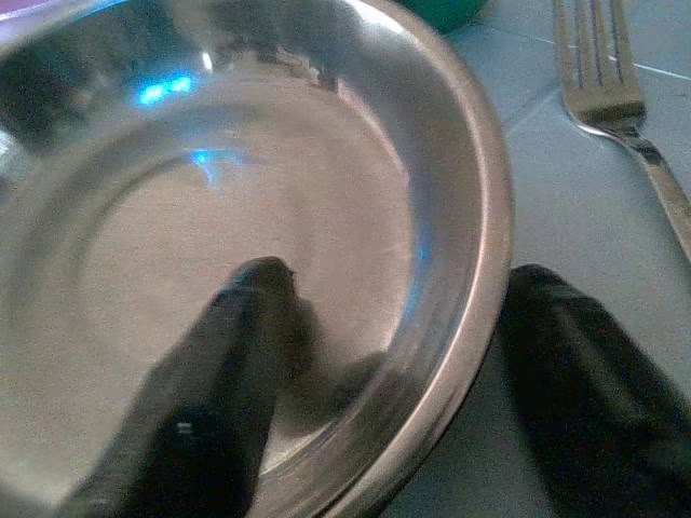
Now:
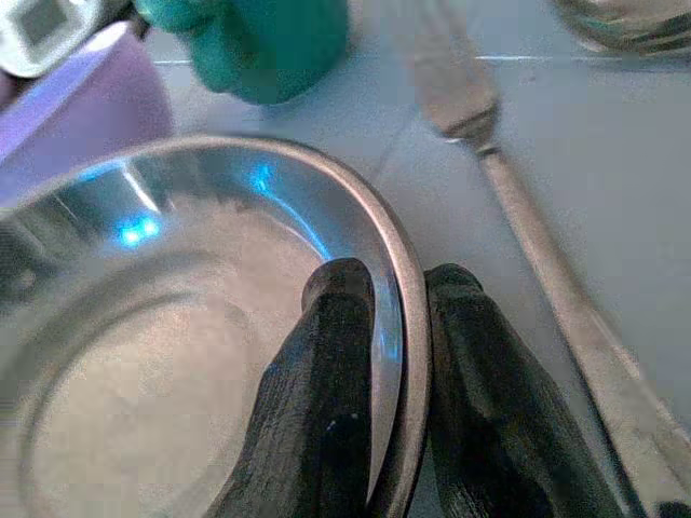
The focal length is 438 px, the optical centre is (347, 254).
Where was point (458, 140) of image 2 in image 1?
[599, 131]
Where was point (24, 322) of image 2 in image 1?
[102, 154]
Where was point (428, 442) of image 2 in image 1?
on the gripper
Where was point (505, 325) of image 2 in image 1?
on the gripper
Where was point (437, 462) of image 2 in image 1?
on the gripper
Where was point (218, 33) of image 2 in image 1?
out of view
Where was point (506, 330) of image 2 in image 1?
on the gripper
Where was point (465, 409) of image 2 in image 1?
on the gripper
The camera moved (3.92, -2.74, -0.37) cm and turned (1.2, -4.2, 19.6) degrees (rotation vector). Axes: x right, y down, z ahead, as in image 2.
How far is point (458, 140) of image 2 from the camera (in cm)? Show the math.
Same point in image 1: (599, 131)
Lens distortion: small
Corrected for the turn = (599, 131) rotated by (-1.2, 4.2, -19.6) degrees = (583, 50)
Disparity in x = 583 - 458 = 125 px
Pixels from centre = 583 - 347 = 236 px
Depth = (focal length * move right - pixels from centre * move ahead) / disparity = (438 * 3.92 - 236 * (-0.37)) / 125 = (1716.96 - (-87.32)) / 125 = 1804.28 / 125 = 14.4 cm
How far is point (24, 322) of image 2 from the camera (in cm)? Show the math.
Same point in image 1: (102, 154)
Lens distortion: small
Corrected for the turn = (102, 154) rotated by (-1.2, 4.2, -19.6) degrees = (126, 246)
Disparity in x = 126 - 24 = 102 px
Pixels from centre = 126 - 347 = -221 px
Depth = (focal length * move right - pixels from centre * move ahead) / disparity = (438 * 3.92 - (-221) * (-0.37)) / 102 = (1716.96 - 81.77) / 102 = 1635.19 / 102 = 16.0 cm
